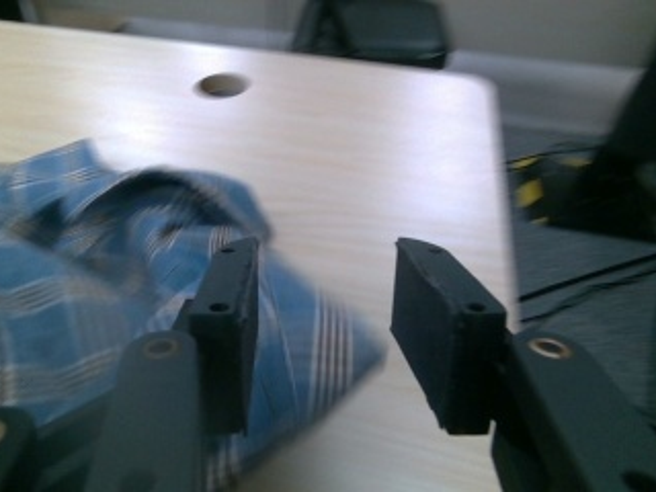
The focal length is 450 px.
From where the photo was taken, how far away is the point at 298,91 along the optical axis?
0.414 m

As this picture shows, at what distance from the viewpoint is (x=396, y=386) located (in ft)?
0.726

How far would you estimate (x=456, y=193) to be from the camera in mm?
325

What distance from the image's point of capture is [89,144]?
1.013 ft

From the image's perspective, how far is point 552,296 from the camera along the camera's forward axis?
1069mm

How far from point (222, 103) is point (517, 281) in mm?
909

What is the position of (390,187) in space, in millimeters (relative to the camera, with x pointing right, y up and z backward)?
(44, 42, -325)

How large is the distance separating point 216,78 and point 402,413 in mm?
351

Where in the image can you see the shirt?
[9, 257]

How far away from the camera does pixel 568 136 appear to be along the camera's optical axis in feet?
5.246

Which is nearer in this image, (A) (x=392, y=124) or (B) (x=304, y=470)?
(B) (x=304, y=470)

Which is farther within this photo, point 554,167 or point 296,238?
point 554,167

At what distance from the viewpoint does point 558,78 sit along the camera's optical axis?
1.504m

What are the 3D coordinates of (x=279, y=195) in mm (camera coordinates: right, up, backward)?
(-34, 35, -311)

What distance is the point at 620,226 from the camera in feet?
4.032

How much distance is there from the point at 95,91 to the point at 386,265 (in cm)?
32.2

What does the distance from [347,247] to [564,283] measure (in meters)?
0.983

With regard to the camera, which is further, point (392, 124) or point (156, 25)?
point (156, 25)
